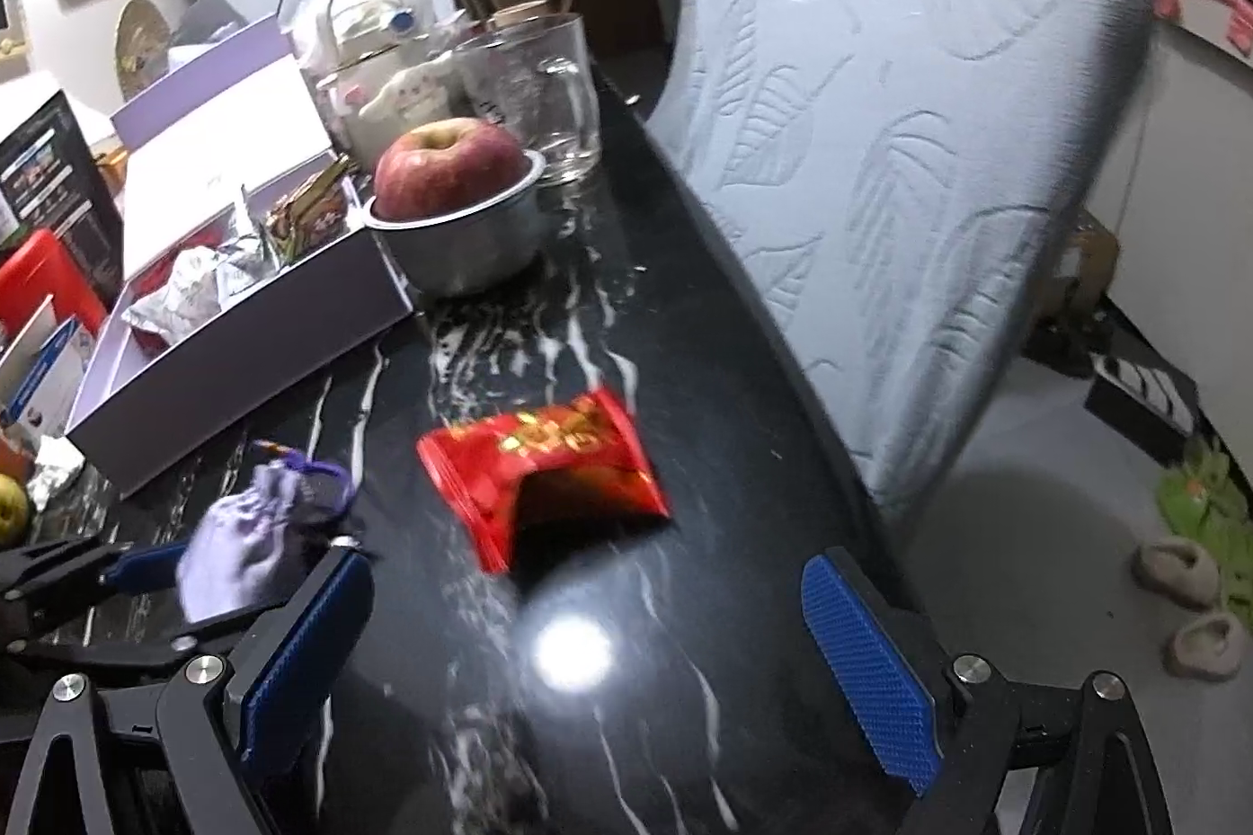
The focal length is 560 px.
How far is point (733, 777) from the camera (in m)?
0.114
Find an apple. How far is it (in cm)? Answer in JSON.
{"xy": [442, 168], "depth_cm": 23.0}
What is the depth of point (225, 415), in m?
0.259
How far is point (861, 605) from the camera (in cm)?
8.7
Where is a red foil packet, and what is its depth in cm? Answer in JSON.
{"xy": [507, 473], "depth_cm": 15.8}
